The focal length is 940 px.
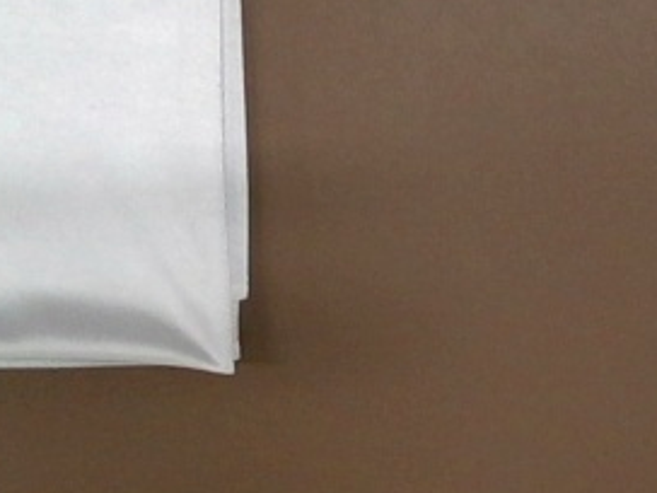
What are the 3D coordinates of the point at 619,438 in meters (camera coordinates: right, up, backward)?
(0.181, -0.119, -0.573)

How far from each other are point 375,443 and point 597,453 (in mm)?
138

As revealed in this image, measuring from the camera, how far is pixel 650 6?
524 millimetres

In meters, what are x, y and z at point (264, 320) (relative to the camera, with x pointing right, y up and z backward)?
(-0.038, -0.044, -0.570)

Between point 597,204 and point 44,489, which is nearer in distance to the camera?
point 597,204

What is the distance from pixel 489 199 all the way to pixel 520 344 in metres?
0.091

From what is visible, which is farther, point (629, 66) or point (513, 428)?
point (513, 428)

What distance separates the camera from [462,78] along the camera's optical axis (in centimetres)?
53.8

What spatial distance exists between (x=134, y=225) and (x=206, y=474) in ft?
0.531

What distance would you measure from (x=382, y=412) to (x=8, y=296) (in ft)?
0.765

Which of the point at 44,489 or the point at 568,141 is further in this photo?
the point at 44,489

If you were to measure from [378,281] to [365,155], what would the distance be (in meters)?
0.076

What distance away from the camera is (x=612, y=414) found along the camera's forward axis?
57.0 centimetres

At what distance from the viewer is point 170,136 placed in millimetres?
545

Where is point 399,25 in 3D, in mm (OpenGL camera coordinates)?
(41, 128, -534)

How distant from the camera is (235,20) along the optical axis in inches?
21.07

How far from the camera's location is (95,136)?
548 mm

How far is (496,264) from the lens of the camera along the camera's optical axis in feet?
1.827

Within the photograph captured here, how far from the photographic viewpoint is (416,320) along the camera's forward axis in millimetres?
566

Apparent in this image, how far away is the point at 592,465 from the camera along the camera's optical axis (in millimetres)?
577

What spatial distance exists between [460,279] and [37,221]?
251mm
